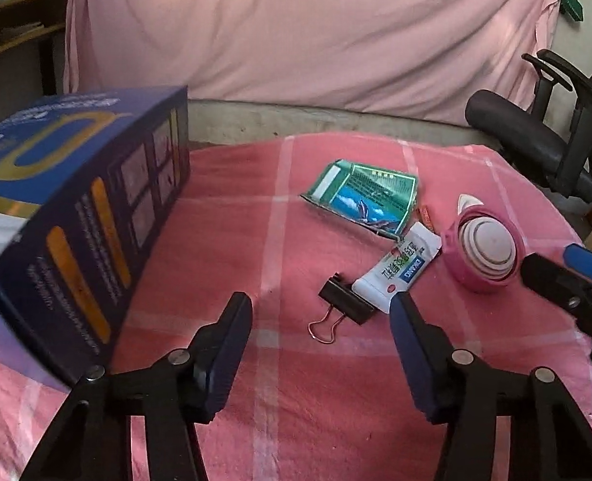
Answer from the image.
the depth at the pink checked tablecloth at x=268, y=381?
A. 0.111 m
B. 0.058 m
A.
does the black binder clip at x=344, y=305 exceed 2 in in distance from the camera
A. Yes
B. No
A.
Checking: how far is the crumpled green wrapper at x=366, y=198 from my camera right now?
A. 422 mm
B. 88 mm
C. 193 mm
C.
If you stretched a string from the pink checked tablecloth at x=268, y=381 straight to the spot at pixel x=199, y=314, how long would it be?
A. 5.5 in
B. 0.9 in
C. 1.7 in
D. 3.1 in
C.
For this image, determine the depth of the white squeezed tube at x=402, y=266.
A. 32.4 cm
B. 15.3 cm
B.
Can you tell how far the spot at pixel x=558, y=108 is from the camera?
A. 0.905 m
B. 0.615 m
A.
